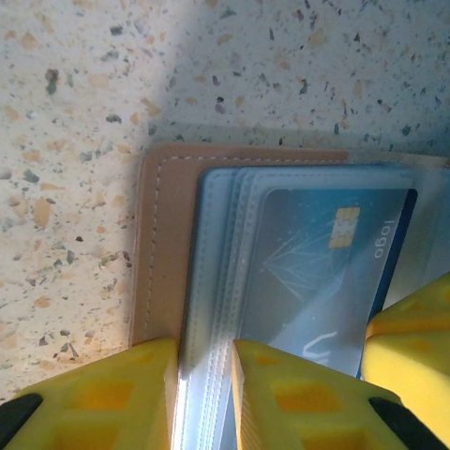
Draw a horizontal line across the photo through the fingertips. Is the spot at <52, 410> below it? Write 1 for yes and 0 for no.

1

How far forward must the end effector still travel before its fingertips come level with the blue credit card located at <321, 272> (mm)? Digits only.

15

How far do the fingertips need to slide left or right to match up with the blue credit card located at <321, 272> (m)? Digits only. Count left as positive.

-0.03

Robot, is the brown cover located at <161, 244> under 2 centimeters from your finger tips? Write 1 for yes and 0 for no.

0

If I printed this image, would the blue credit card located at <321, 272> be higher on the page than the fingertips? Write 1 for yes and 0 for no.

1

